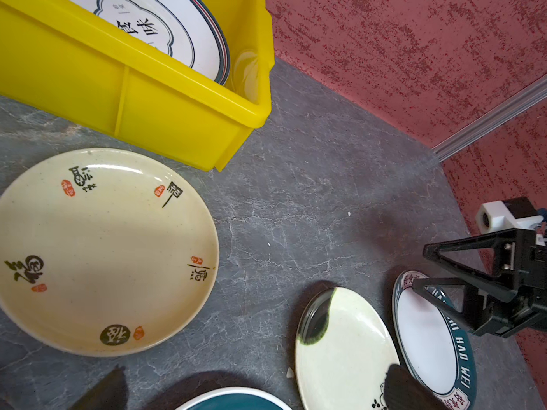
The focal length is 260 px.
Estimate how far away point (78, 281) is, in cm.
18.3
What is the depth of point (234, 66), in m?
0.299
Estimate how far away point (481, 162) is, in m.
0.708
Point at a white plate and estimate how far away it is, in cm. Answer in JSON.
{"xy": [346, 352], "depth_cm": 28.8}
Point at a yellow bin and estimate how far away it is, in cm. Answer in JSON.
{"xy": [37, 51], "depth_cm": 17.3}
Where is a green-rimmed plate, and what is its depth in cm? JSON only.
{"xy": [434, 342], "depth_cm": 38.3}
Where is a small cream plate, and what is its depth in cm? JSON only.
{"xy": [102, 235], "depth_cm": 20.3}
